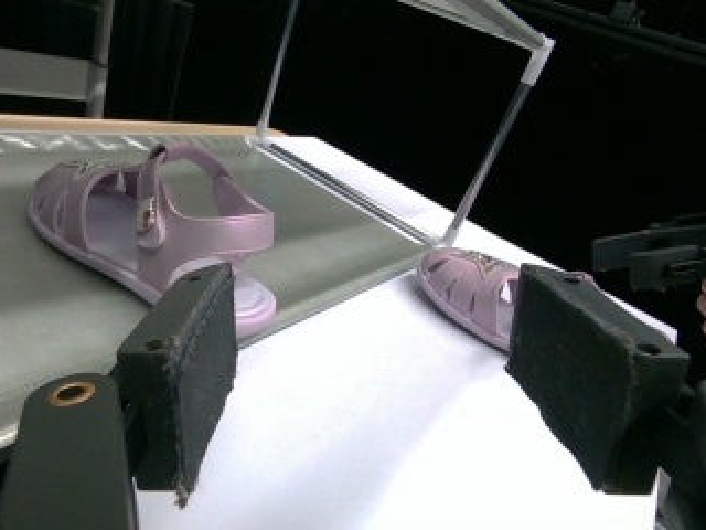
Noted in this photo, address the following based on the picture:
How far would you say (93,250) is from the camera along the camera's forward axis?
246mm

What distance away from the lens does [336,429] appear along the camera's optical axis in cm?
22.1

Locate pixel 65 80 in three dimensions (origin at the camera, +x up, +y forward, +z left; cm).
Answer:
(68.0, 169.9, 106.2)

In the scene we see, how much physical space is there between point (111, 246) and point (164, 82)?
6.041 ft

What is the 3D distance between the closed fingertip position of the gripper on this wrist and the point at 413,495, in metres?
0.132

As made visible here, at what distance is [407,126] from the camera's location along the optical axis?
4.275ft

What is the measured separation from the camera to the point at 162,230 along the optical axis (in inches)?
8.47

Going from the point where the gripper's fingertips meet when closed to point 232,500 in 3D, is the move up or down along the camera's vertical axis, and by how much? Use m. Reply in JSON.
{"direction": "down", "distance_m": 0.080}

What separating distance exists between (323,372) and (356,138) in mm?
1236

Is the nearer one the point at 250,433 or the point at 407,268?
the point at 250,433

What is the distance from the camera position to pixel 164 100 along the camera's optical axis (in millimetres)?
1866

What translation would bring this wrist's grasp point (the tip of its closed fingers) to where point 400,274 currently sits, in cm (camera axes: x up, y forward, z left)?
(-0.2, 27.5, -3.2)

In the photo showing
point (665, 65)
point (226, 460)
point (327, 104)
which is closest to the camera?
point (226, 460)

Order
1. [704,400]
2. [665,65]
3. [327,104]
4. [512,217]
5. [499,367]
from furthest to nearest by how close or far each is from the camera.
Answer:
1. [327,104]
2. [512,217]
3. [665,65]
4. [499,367]
5. [704,400]

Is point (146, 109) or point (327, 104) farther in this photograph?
point (146, 109)

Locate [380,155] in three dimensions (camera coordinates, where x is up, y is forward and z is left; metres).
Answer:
(0.312, 1.370, -0.077)

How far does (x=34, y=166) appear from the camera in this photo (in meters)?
0.327

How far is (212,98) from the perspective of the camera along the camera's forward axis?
182.5cm

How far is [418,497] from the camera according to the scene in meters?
0.204

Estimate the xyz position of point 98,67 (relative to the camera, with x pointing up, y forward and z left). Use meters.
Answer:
(0.756, 1.770, 0.975)

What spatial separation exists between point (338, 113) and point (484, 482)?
1.340 metres

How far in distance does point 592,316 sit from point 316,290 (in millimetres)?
243

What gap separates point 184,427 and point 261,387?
158 millimetres

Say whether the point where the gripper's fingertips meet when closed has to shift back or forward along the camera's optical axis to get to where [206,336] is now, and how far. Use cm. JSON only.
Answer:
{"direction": "back", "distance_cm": 3.0}

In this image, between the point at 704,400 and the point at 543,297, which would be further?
the point at 543,297

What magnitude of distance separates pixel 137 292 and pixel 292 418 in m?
0.101

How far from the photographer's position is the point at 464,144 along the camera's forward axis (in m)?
1.217
